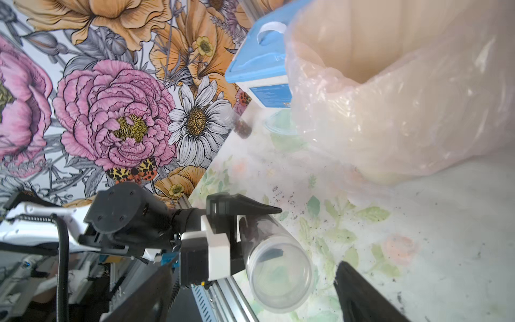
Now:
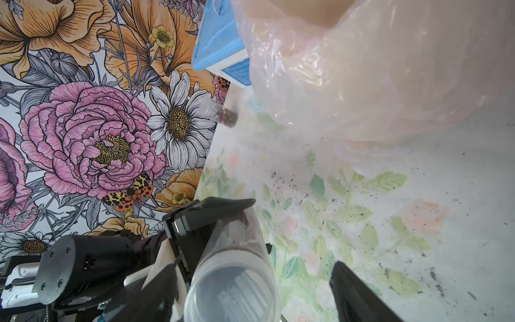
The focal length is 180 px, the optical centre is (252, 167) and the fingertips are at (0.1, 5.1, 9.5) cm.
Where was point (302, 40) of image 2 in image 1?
[341, 85]
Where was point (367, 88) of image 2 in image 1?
[377, 127]
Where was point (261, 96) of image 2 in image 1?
[297, 115]
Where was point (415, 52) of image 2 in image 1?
[410, 113]
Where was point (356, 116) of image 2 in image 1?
[365, 145]
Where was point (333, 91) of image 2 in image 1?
[354, 122]
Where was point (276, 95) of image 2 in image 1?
[312, 116]
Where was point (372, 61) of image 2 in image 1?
[383, 111]
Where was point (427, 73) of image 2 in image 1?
[415, 129]
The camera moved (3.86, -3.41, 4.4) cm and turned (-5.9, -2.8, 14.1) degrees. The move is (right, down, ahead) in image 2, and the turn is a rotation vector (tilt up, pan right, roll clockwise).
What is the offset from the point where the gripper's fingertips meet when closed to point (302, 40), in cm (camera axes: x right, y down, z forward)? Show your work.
Match in image 1: (341, 85)
Lens distortion: small
Corrected for the turn = (341, 85) rotated by (5.9, 2.8, -14.1) degrees = (331, 37)
Parallax in x = 331 - 302 = 29 px
Pixels from centre = 331 - 252 = 79 px
Depth = (focal length * move right - pixels from centre * move ahead) / parallax = (180 * 3.86 - 79 * 4.4) / 29 = (694.8 - 347.6) / 29 = 347.2 / 29 = 12.0 cm
Right of the camera: about 3.4 cm
Down from the camera: about -7.9 cm
From the fingertips = (right, down, depth) - fingertips = (3.4, -7.9, 12.0) - (0.1, 5.1, 9.5) = (3.3, -13.0, 2.5) cm
Is that point where the fingertips would close? no
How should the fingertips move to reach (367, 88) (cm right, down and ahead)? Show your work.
Match in image 1: (377, 127)
Lens distortion: small
Corrected for the turn = (377, 127) rotated by (5.9, 2.8, -14.1) degrees = (379, 72)
Parallax in y = 72 - 88 = -16 px
Pixels from centre = 72 - 167 = -95 px
Depth = (focal length * move down - pixels from centre * move ahead) / parallax = (180 * (-3.41) - (-95) * 4.4) / (-16) = (-613.8 - (-418)) / (-16) = -195.8 / (-16) = 12.2 cm
Right of the camera: about 7.8 cm
Down from the camera: about -5.1 cm
From the fingertips = (right, down, depth) - fingertips = (7.8, -5.1, 12.2) - (0.1, 5.1, 9.5) = (7.7, -10.2, 2.7) cm
Is that point where the fingertips would close? no
